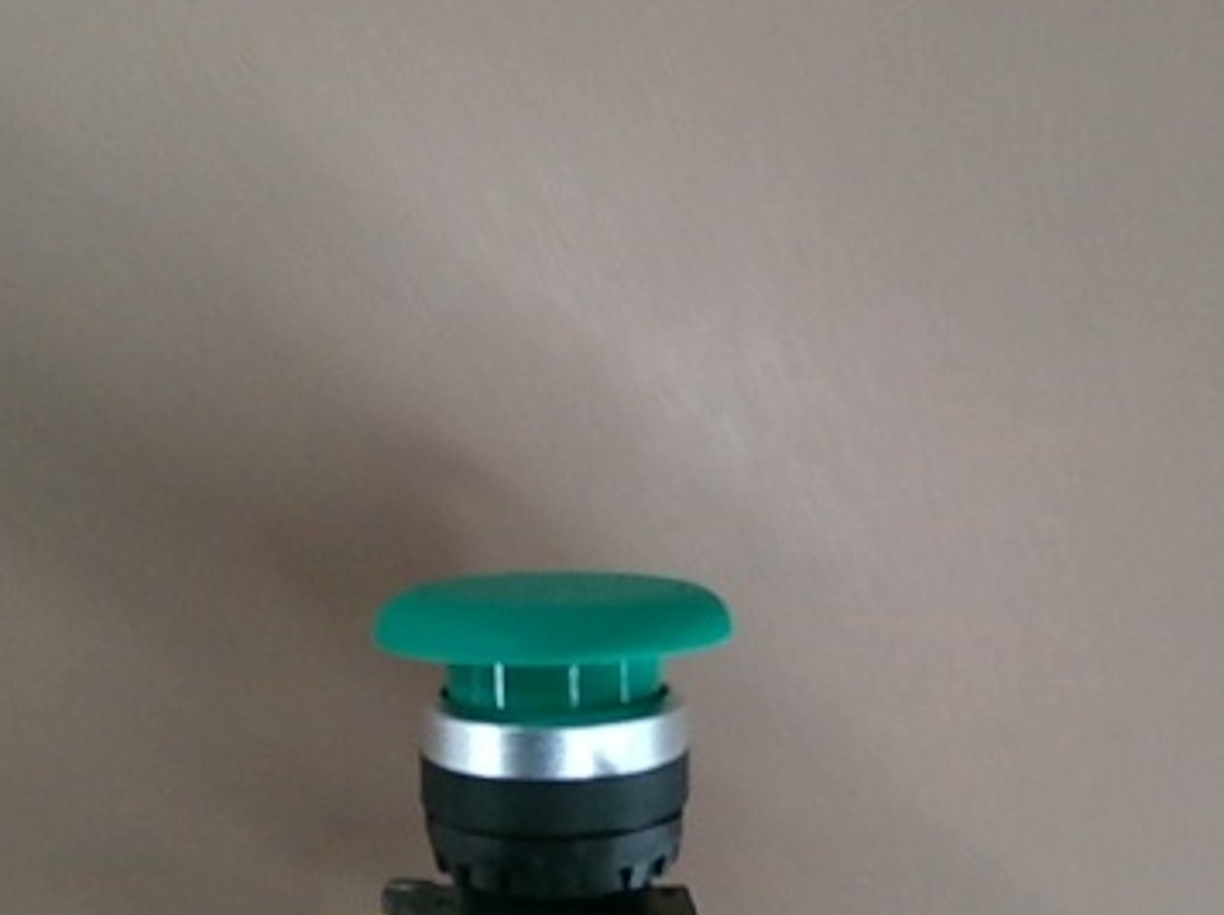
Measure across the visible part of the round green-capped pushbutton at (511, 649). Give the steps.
True size ≈ 3.5 cm
Endpoints: (385, 649), (701, 649)
Apparent size = 701 - 385 = 316 px
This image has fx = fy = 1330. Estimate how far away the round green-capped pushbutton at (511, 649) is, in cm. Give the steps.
Distance from the camera = focal length · true size / apparent size = 1330 · 3.5 / 316 = 14.7 cm
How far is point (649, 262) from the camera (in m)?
0.247
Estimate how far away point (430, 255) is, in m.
0.242
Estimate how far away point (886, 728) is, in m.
0.265
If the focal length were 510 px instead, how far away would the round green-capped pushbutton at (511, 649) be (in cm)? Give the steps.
Distance from the camera = focal length · true size / apparent size = 510 · 3.5 / 316 = 5.6 cm
